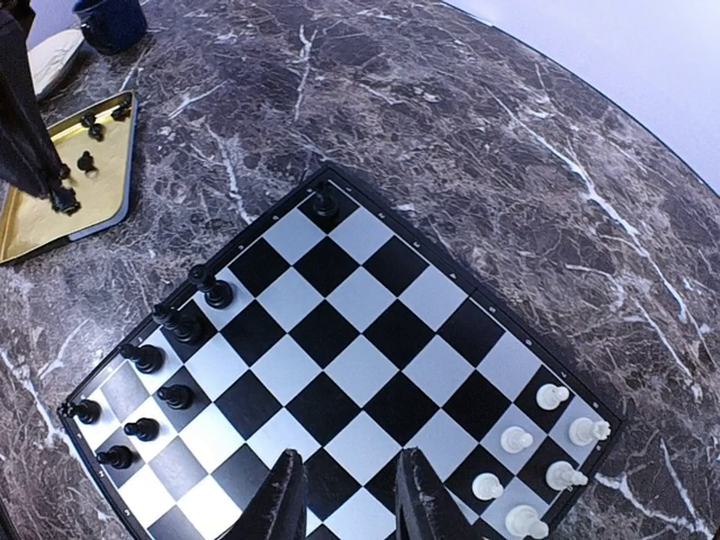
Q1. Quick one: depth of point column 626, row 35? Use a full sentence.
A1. Point column 626, row 35 sits 28.3 cm from the camera.

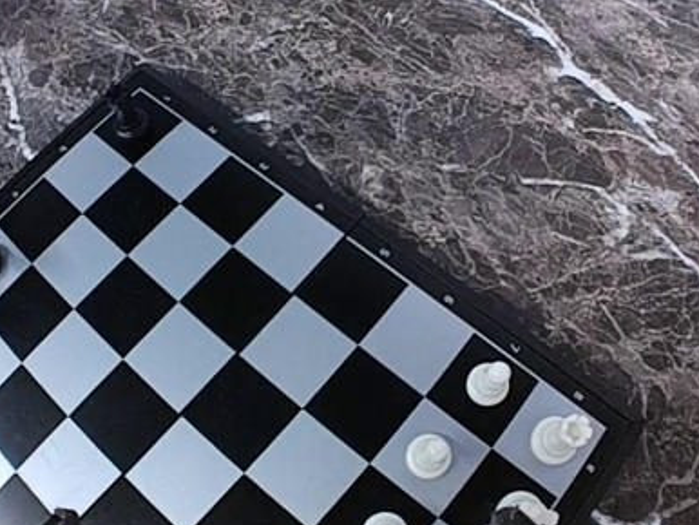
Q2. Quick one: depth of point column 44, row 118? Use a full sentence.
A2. Point column 44, row 118 sits 29.5 cm from the camera.

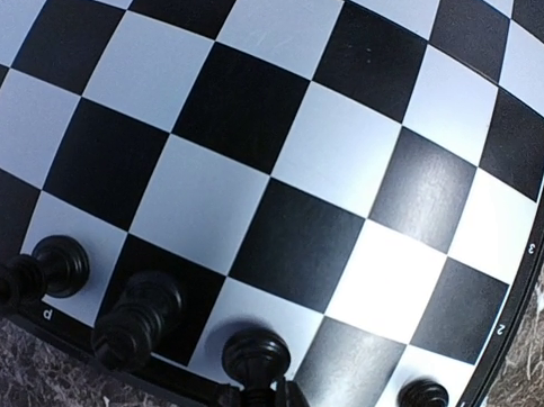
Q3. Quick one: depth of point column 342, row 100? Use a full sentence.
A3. Point column 342, row 100 sits 11.3 cm from the camera.

